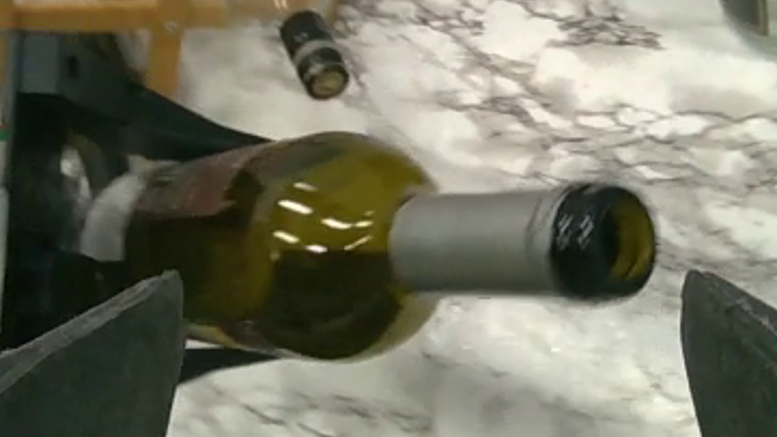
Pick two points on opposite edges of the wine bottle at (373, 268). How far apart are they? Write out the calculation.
Physical span ~ 6.7 cm
Opposite edges: (347, 134), (389, 347)
Apparent span = sqrt((389 - 347)**2 + (347 - 134)**2) = 217 px
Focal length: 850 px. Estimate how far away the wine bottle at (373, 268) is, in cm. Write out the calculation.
Depth = focal length * physical span / apparent span = 850 * 6.7 / 217 = 26.2 cm
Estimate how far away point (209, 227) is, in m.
0.27
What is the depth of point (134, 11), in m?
0.54
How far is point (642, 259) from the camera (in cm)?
19.2
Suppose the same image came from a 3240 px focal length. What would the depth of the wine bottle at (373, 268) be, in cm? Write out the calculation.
Depth = focal length * physical span / apparent span = 3240 * 6.7 / 217 = 100.0 cm
